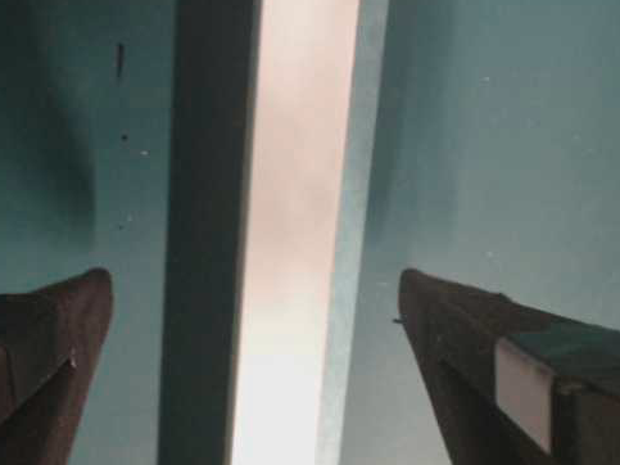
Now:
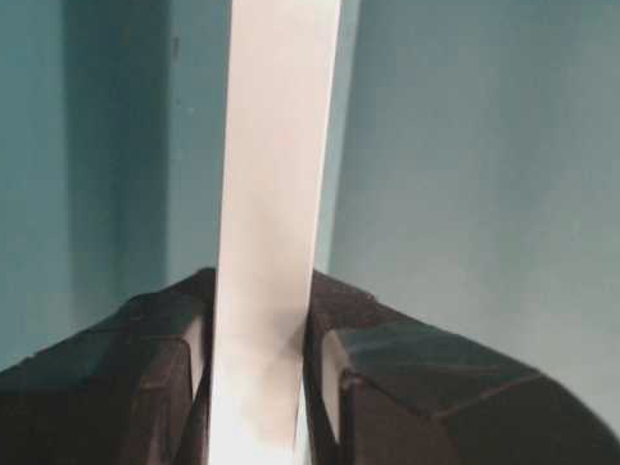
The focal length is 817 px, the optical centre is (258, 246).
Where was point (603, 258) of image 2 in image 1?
out of view
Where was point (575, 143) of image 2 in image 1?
out of view
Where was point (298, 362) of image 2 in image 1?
moved
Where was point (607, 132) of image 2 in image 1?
out of view
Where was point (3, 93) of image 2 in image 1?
out of view
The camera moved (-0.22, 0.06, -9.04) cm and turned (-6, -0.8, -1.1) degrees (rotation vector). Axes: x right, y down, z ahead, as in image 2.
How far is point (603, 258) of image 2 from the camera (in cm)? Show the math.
Match in image 1: out of view, so can't triangulate
Estimated depth ≈ 25.2 cm
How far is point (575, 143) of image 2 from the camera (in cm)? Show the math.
Match in image 1: out of view, so can't triangulate
Estimated depth ≈ 23.9 cm
